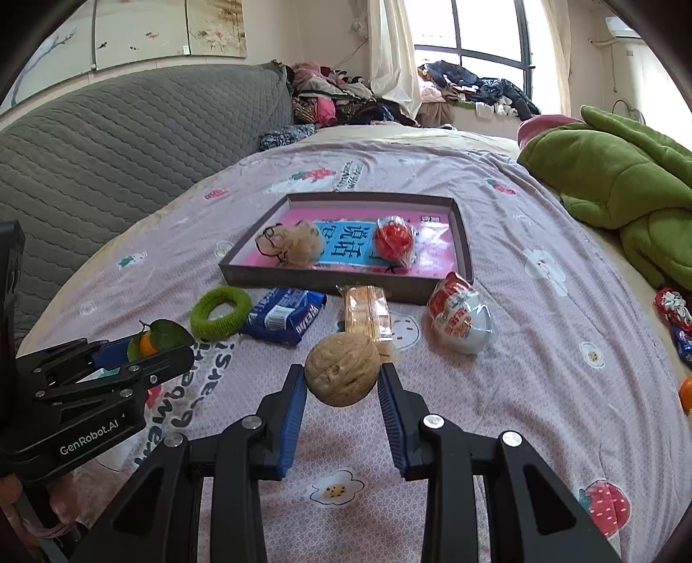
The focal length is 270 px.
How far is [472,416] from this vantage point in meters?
0.167

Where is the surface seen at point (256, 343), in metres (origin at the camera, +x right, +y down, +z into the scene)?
(-0.082, 0.038, 0.242)

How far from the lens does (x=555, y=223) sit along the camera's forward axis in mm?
362

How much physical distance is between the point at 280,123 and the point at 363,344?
5.515ft

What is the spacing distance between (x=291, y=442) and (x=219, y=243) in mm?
379

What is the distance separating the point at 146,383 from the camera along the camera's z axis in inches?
4.28

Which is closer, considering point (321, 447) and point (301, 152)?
point (321, 447)

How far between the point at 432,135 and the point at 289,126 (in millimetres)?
852

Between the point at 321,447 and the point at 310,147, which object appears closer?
the point at 321,447

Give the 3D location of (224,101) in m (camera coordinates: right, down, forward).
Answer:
(-0.551, -0.931, 0.876)

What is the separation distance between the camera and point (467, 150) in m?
0.744

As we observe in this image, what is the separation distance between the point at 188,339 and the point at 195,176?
3.131 feet

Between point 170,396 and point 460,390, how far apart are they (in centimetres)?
25.1

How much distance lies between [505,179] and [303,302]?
1.992ft

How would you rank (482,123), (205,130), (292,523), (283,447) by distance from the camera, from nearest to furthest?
(283,447), (292,523), (205,130), (482,123)

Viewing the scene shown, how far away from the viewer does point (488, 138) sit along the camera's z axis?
3.540ft

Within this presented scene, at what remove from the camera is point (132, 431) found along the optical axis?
0.261 ft

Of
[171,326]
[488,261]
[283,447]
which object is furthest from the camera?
[488,261]

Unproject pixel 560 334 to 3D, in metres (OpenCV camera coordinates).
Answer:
(0.215, 0.032, 0.197)

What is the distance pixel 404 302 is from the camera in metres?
0.269

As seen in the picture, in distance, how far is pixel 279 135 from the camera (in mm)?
1140

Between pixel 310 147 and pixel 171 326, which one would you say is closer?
pixel 171 326

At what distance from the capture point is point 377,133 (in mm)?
1123
